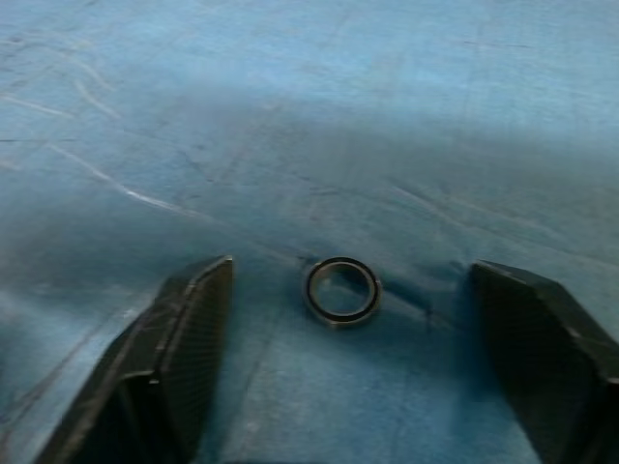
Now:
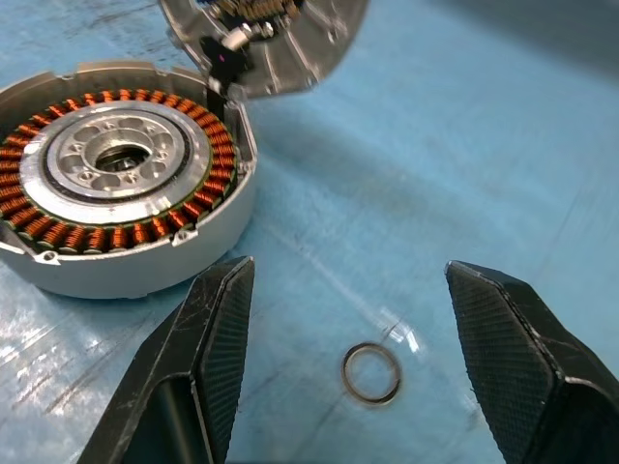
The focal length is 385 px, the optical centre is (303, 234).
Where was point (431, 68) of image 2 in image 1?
out of view
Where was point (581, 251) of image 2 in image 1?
[494, 98]
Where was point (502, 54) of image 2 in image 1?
out of view
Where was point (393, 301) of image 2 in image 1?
[301, 210]
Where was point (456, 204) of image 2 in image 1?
[348, 96]
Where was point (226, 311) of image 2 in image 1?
on the gripper
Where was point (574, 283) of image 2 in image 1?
[498, 129]
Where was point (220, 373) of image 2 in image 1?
on the gripper
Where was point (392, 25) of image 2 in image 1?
out of view
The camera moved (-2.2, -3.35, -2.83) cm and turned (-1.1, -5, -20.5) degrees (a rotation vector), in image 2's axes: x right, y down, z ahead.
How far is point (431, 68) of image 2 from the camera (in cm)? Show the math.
In image 1: out of view, so can't triangulate
Depth ≈ 25.7 cm
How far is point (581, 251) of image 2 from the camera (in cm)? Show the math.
In image 1: (494, 98)
Lens distortion: small
Without the rotation = (494, 98) rotated by (1.1, 5, 20.5) degrees = (578, 169)
Disparity in y = 169 - 251 = -82 px
Pixels from centre = 169 - 234 = -65 px
Depth = (focal length * move down - pixels from centre * move ahead) / disparity = (385 * (-3.35) - (-65) * (-2.83)) / (-82) = (-1289.75 - 183.95) / (-82) = -1473.7 / (-82) = 18.0 cm
